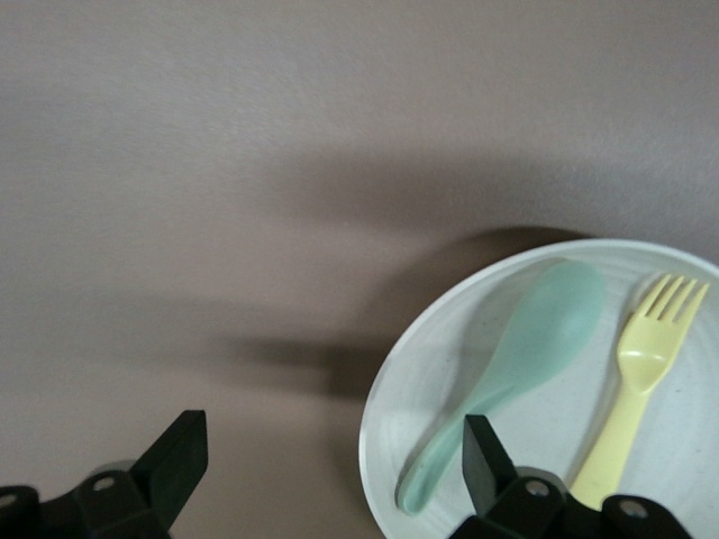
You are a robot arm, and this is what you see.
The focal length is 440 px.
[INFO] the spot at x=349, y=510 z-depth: 0.24 metres
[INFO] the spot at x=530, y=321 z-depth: 0.19 metres
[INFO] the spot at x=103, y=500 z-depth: 0.10 metres
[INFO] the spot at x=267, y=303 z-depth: 0.21 metres
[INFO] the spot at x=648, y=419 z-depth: 0.22 metres
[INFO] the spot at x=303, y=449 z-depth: 0.23 metres
